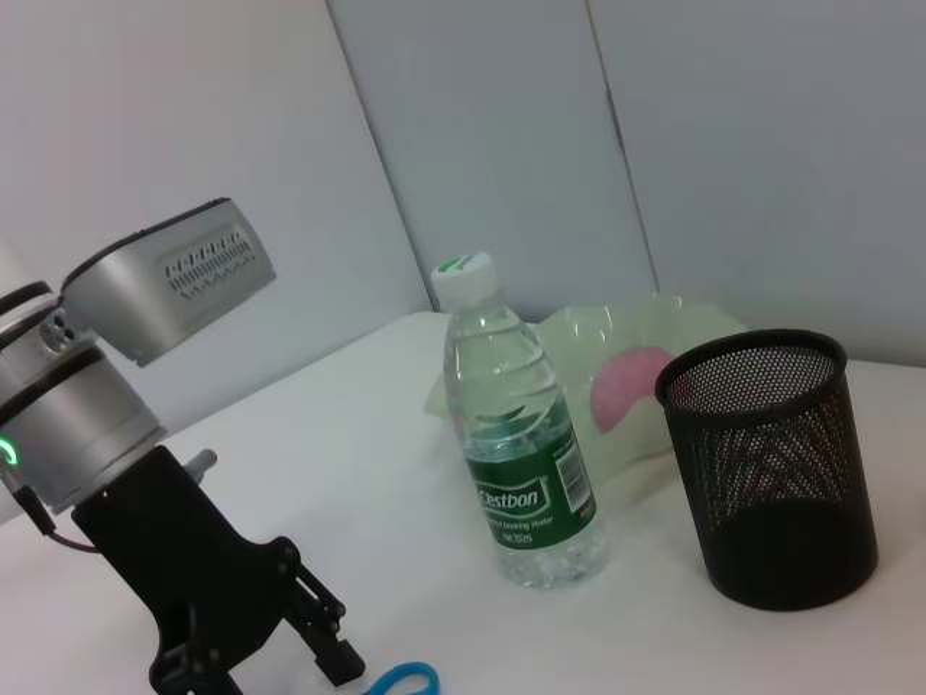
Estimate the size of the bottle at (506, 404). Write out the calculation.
True span ≈ 18.0 cm
Edge pixels: (459, 258), (565, 584)
Span in the image = sqrt((565 - 459)^2 + (584 - 258)^2) = 343 px
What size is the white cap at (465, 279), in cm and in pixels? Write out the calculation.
True span ≈ 3.2 cm
Edge pixels: (434, 291), (496, 269)
Span in the image = sqrt((496 - 434)^2 + (291 - 269)^2) = 66 px
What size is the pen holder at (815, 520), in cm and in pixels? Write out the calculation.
True span ≈ 13.0 cm
Edge pixels: (744, 333), (789, 610)
Span in the image = sqrt((789 - 744)^2 + (610 - 333)^2) = 281 px
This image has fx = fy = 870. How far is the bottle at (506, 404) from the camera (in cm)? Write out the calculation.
Depth = focal length * true span / span in the image = 870 * 18.0 / 343 = 45.7 cm
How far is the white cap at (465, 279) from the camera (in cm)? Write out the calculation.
Depth = focal length * true span / span in the image = 870 * 3.2 / 66 = 42.2 cm
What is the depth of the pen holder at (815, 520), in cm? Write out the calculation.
Depth = focal length * true span / span in the image = 870 * 13.0 / 281 = 40.2 cm
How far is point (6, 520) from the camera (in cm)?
83.6
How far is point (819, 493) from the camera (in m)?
0.38
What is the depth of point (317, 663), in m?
0.43
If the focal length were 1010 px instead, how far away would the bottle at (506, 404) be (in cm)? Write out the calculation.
Depth = focal length * true span / span in the image = 1010 * 18.0 / 343 = 53.0 cm
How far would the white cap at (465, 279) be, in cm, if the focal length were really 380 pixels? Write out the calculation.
Depth = focal length * true span / span in the image = 380 * 3.2 / 66 = 18.4 cm
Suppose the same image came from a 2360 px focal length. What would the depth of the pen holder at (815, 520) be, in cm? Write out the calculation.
Depth = focal length * true span / span in the image = 2360 * 13.0 / 281 = 109.2 cm
